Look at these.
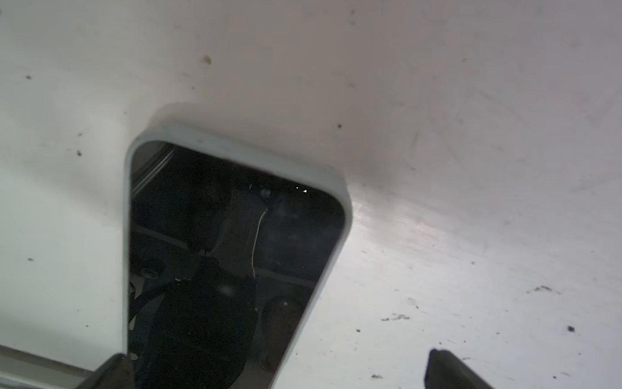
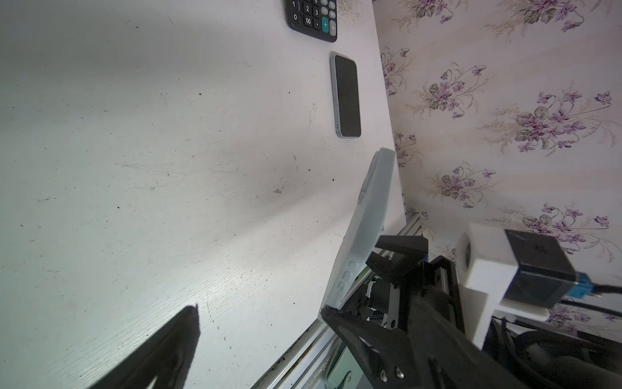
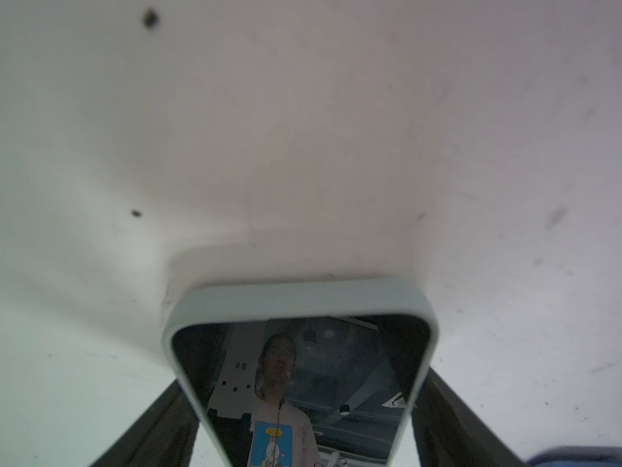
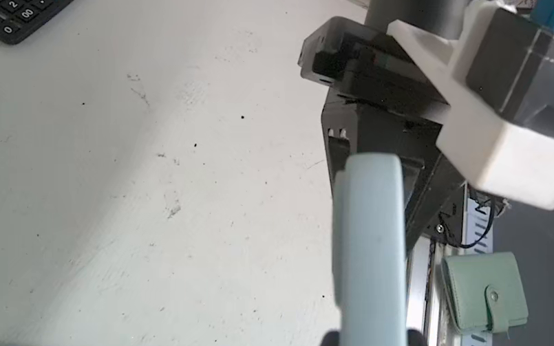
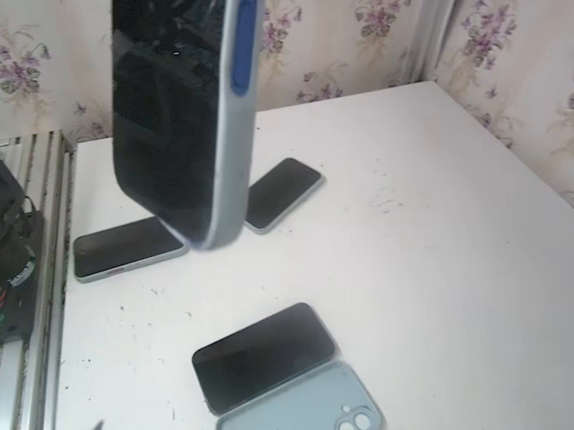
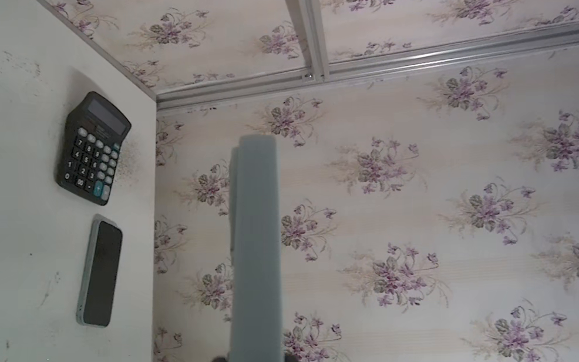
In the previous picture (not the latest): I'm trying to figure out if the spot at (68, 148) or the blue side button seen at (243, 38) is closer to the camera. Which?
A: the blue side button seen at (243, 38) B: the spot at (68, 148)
A

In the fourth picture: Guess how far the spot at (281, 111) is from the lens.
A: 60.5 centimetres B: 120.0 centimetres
A

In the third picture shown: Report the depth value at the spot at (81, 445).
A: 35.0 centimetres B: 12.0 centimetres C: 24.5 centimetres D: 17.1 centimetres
B

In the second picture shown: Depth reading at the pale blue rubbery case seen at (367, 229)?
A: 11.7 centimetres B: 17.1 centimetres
A

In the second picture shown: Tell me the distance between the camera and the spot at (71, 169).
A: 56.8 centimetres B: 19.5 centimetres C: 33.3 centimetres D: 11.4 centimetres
B

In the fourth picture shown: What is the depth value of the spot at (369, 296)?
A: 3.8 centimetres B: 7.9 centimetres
B

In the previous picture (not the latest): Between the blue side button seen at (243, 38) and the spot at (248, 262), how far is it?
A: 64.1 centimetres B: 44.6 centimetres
B

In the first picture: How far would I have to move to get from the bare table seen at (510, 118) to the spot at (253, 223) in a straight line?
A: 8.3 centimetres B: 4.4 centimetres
A

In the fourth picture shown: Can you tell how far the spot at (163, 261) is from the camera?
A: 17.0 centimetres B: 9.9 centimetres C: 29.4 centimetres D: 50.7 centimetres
D

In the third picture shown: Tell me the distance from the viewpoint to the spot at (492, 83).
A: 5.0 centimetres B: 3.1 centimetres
A

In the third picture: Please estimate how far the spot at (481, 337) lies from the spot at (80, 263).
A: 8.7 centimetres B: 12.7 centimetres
B

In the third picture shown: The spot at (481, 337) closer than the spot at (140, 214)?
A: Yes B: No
B

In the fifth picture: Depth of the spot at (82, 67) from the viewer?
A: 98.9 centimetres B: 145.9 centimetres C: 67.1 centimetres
C

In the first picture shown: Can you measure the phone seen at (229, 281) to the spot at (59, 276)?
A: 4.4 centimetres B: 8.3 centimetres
B

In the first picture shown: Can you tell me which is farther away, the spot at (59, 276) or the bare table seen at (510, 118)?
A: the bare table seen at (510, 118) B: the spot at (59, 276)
B

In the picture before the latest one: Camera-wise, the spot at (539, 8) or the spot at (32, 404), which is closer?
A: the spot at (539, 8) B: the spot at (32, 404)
B

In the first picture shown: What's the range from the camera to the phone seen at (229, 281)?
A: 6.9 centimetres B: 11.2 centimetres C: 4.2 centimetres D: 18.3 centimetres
B

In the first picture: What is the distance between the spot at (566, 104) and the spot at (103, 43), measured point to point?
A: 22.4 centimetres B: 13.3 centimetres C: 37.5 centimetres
B

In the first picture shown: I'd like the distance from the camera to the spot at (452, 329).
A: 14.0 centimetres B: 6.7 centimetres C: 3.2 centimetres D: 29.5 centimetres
A

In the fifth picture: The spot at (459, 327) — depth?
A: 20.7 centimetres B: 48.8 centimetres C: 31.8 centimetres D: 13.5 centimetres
B

